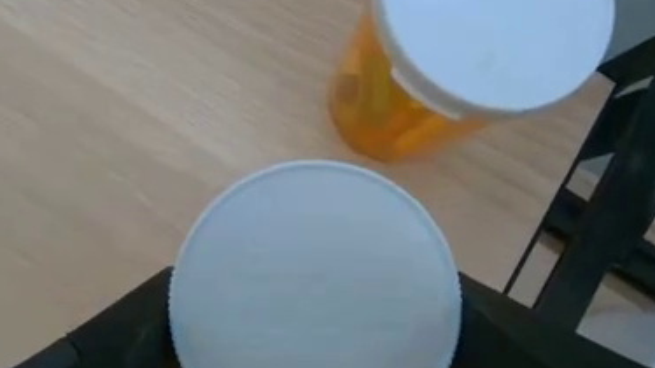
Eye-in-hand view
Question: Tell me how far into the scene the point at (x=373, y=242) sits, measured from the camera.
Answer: 9.4 centimetres, roughly.

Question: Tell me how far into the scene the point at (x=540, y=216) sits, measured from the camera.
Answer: 17.6 centimetres, roughly.

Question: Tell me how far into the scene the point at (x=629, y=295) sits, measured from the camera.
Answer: 33.6 centimetres, roughly.

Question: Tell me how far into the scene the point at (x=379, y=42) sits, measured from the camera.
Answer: 11.5 centimetres, roughly.

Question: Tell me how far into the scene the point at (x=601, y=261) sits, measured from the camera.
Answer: 14.7 centimetres, roughly.

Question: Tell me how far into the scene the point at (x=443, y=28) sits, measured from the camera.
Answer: 10.7 centimetres, roughly.

